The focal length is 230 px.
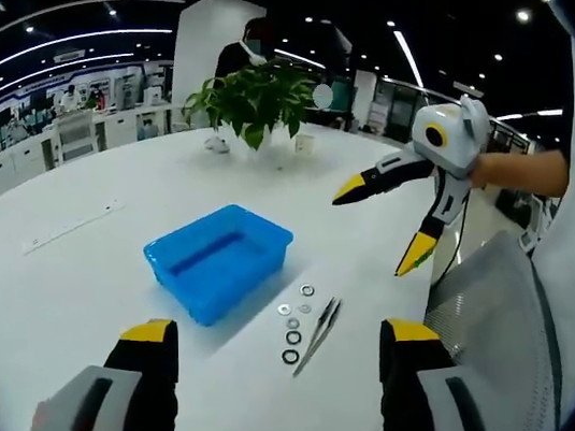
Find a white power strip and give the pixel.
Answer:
[70,228]

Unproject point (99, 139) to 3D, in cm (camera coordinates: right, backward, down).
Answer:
(-201.3, -171.8, -84.9)

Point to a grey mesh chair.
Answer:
(488, 297)

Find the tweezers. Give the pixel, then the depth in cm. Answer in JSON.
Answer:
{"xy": [318, 333], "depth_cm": 23.8}

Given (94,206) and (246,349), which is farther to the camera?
(94,206)

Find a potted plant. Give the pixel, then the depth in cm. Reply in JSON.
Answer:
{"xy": [253, 96], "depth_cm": 53.1}

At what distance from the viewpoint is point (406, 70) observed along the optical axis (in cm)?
435.1

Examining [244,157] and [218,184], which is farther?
[244,157]

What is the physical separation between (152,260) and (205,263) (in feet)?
0.30

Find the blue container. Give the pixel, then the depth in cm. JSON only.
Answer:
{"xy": [214, 297], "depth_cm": 20.8}

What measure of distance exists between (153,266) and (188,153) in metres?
0.62

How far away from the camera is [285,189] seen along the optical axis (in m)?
0.57

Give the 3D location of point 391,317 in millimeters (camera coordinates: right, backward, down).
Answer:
(144, -265, 138)

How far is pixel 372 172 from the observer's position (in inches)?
10.37

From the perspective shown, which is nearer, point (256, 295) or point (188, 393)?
point (188, 393)

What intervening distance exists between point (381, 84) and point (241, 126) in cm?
633.0

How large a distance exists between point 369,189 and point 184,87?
12.959 ft

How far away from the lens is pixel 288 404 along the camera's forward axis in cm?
15.9

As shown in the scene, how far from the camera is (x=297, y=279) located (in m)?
0.31

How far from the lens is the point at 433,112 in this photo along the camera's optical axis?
17.7 cm

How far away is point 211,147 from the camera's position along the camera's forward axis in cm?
79.2

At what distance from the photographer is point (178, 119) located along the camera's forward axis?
2.86 metres
